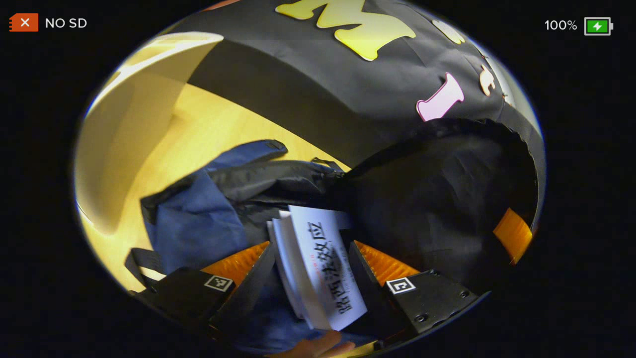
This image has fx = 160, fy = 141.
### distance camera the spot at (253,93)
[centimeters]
32.7 centimeters

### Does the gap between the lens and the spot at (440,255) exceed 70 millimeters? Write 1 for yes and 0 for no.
1

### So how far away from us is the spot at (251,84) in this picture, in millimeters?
304 millimeters

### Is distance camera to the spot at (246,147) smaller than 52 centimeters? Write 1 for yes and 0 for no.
1

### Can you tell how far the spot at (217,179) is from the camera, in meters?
0.146 meters

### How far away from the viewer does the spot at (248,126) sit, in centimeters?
34.3 centimeters

